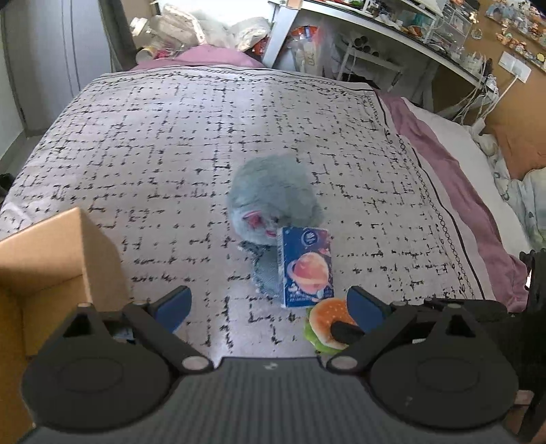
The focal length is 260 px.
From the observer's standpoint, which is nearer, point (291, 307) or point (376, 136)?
point (291, 307)

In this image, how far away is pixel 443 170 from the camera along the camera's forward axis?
446 millimetres

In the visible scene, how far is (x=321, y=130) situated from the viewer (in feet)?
1.371

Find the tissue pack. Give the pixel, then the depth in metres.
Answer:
(305,266), 0.222 metres

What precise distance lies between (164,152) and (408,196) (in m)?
0.385

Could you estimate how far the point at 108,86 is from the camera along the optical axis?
0.436 m

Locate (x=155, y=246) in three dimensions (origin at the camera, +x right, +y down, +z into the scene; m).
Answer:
(-0.126, 0.021, 0.257)

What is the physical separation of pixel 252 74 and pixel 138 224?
468 mm

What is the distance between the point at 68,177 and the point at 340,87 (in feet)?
2.029

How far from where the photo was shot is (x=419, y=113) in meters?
0.640

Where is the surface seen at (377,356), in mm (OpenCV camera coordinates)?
(31, 37, 61)

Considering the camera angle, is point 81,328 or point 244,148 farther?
point 244,148

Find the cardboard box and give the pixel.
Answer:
(51, 266)

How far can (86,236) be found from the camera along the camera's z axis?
0.493 feet

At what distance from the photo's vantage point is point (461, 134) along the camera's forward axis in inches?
26.14

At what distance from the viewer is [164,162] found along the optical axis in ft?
1.077

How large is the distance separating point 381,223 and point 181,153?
29.9 centimetres

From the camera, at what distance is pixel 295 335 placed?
0.221 meters

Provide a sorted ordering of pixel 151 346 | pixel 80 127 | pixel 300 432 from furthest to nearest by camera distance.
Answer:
pixel 80 127 → pixel 151 346 → pixel 300 432
